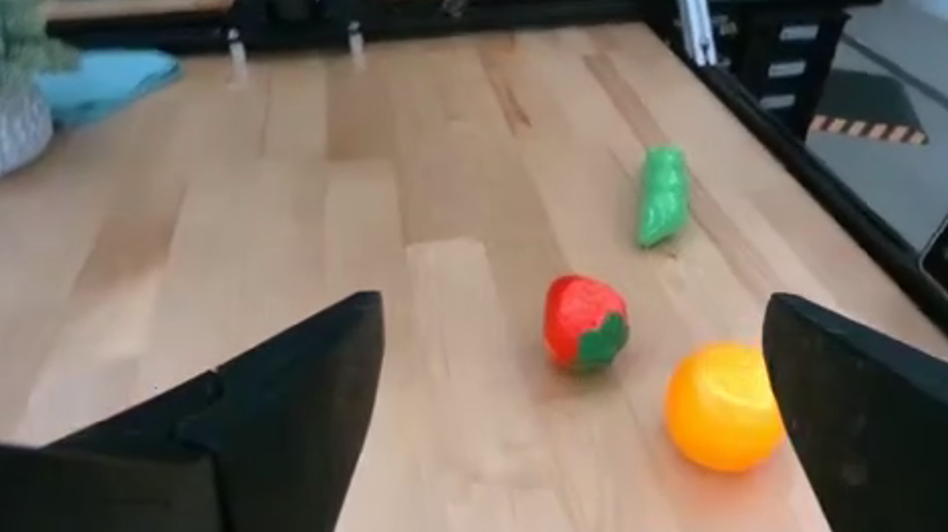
[request] Project the fingertip-to-red toy strawberry at (585,317) vector onto the approach axis: how long is it? [cm]
[reply] about 17.7 cm
[request] Along the direction of approach, how far does the green pod at (666,180) lie ahead of the tips? [cm]
[reply] about 30.2 cm
[request] Where does the green pod at (666,180) sit laterally compared with the fingertips? [cm]
[reply] 8.3 cm to the right
[request] Where does the red toy strawberry at (585,317) sit, left or right, with respect to the gripper?
[reply] right
